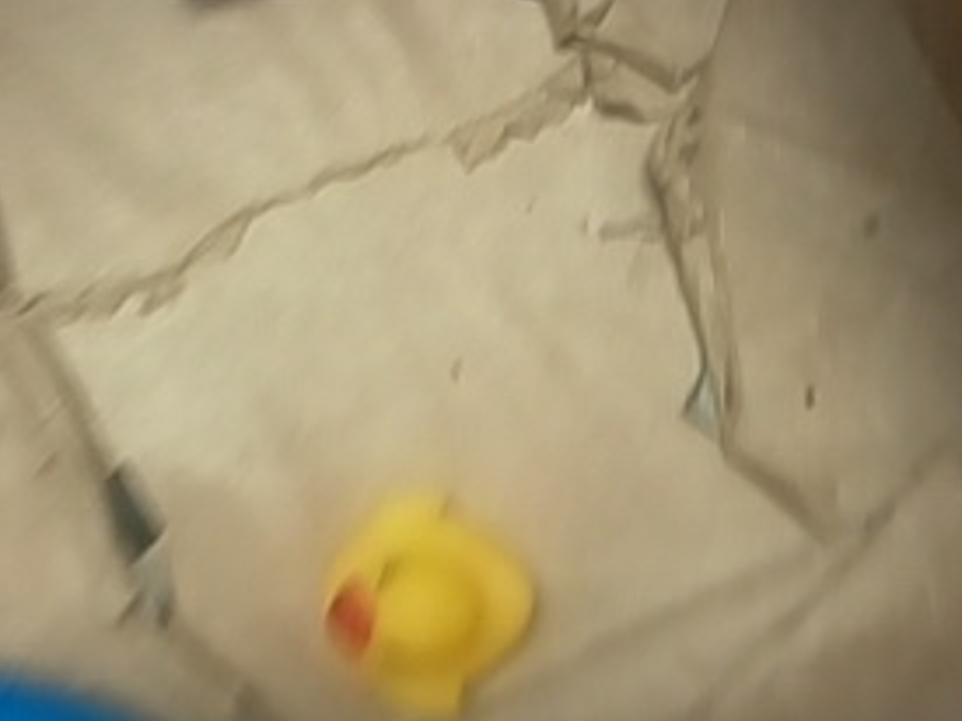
From the image, the width of the duck is estimated at 3.4 centimeters.
